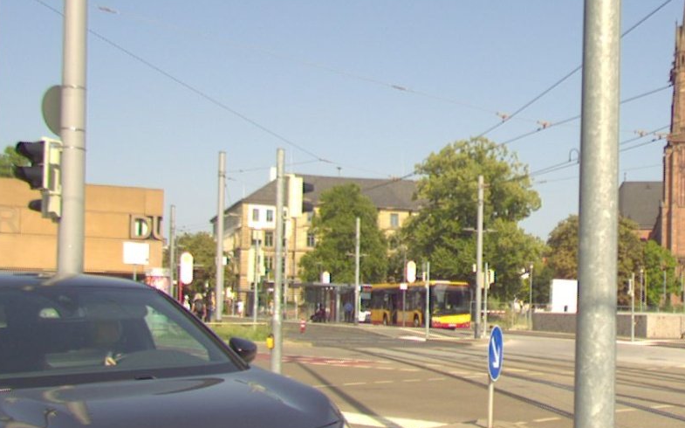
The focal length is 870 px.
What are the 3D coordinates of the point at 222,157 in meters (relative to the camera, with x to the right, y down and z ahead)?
(-4.63, -2.11, 35.52)

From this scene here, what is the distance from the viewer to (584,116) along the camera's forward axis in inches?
193

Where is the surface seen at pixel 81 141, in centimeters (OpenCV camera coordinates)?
(-300, -80, 1077)

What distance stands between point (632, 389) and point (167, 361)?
1344cm

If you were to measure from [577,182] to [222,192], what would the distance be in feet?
102

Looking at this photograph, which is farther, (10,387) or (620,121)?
(10,387)

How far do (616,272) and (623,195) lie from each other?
1.44 ft

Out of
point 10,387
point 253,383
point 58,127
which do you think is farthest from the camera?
point 58,127

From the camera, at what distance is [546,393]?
48.8 feet

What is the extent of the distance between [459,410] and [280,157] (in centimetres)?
432

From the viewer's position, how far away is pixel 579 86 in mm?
4826

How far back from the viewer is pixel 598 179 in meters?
4.78

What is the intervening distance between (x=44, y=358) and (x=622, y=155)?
11.6 ft

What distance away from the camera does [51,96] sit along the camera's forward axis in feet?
35.4

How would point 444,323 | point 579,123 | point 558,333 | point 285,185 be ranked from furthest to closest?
point 558,333
point 444,323
point 285,185
point 579,123

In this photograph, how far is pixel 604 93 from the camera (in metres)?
4.85

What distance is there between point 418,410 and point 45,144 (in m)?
6.02

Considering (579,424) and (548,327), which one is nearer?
(579,424)

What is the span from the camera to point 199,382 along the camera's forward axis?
13.9ft

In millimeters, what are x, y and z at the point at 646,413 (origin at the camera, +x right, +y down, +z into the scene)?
(4331, 2768, 11865)

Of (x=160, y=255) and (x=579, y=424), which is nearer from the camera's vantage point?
(x=579, y=424)

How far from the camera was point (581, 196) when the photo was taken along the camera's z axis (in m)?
4.82

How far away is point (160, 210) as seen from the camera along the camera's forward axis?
51545 mm
